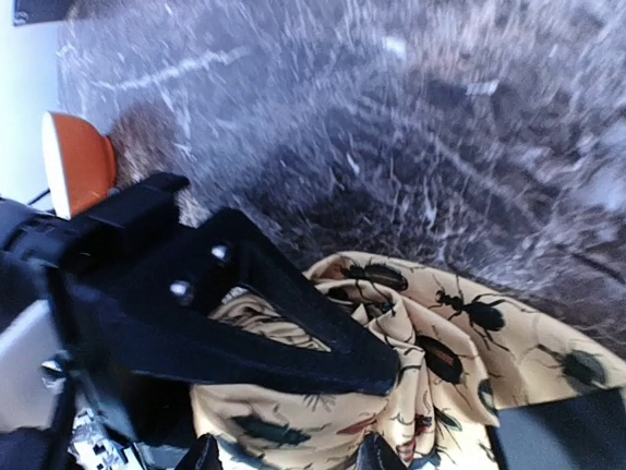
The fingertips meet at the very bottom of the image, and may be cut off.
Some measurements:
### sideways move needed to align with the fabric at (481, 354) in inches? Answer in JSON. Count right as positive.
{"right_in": 2.1}

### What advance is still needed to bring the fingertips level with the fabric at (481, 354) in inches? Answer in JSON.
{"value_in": 0.5}

